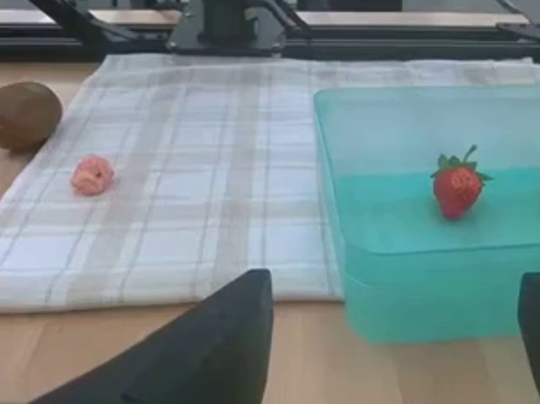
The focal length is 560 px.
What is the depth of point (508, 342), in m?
0.304
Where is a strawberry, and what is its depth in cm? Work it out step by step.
Position in the image: (456, 177)
Opposite edges: (447, 157), (471, 205)
Apparent size = √((471 - 447)² + (205 - 157)²) = 54 px
Physical size ≈ 3.7 cm
Distance = focal length · physical size / apparent size = 560 · 3.7 / 54 = 38.4 cm
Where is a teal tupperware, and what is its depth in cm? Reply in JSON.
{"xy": [430, 269], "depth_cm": 25.9}
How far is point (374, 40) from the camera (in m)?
0.640
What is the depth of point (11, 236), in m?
0.357
